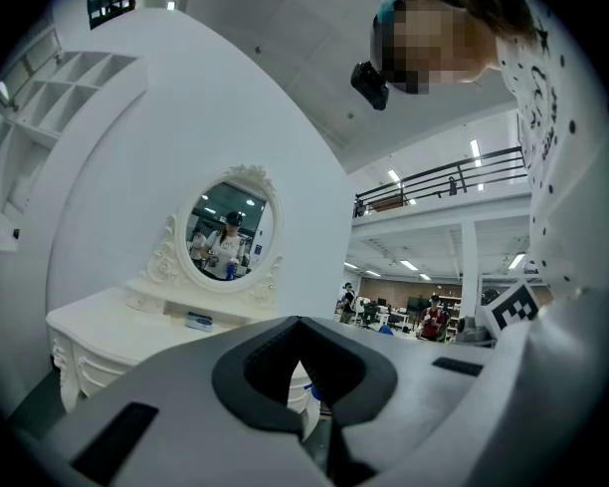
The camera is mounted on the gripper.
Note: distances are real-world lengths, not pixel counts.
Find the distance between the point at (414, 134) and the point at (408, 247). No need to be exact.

Looks like 295 centimetres.

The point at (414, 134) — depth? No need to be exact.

Approximately 282 centimetres.

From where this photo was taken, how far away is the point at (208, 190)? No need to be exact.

The depth is 66 centimetres.

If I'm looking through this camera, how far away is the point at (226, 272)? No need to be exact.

The point at (226, 272) sits about 70 centimetres away.

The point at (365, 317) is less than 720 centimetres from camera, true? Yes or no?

yes

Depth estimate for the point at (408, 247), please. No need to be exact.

It's about 366 centimetres away.

